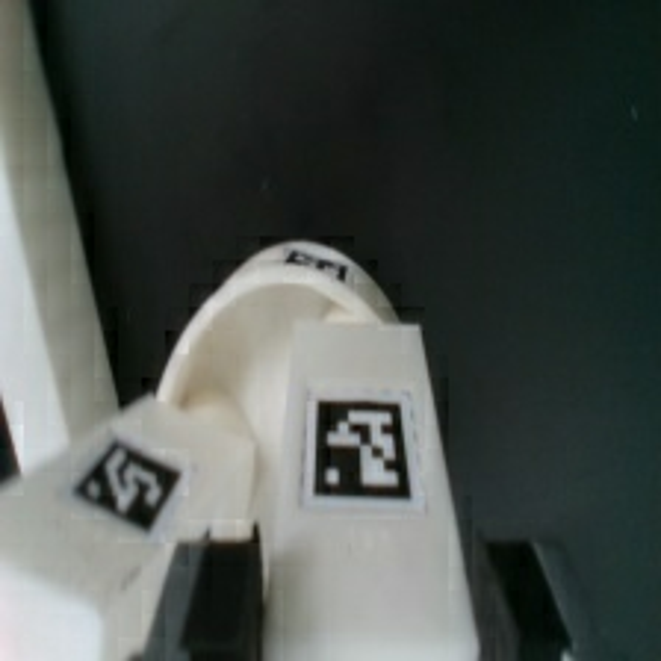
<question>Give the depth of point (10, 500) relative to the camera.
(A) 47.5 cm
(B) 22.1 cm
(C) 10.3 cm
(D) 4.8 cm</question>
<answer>C</answer>
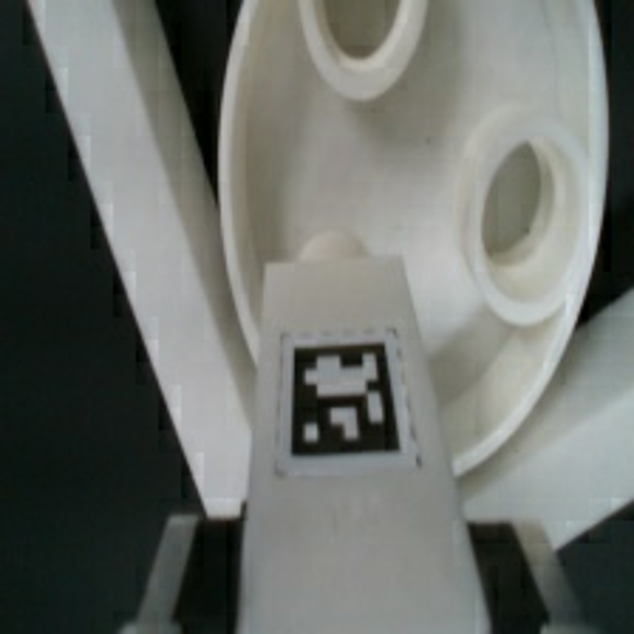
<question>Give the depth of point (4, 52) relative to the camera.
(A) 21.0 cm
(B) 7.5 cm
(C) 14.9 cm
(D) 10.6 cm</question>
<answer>C</answer>
